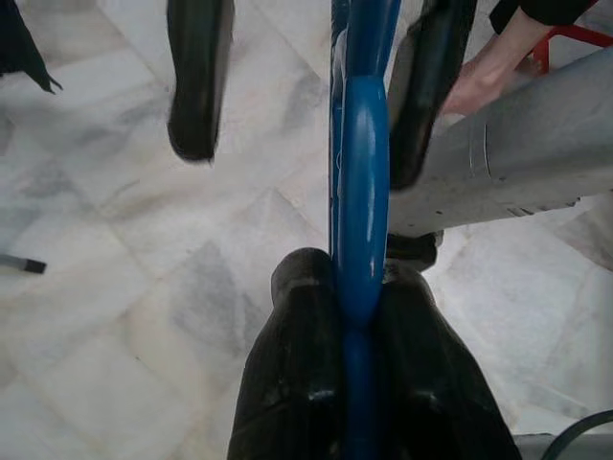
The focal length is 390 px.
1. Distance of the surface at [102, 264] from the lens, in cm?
Roughly 78.7cm from the viewpoint.
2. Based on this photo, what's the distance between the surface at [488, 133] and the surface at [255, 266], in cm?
Straight line: 62.9cm.
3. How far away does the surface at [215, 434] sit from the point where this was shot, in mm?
Estimated at 715mm.
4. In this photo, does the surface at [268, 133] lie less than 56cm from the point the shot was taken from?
no
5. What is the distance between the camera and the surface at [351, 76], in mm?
The depth is 69mm.
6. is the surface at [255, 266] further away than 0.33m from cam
yes
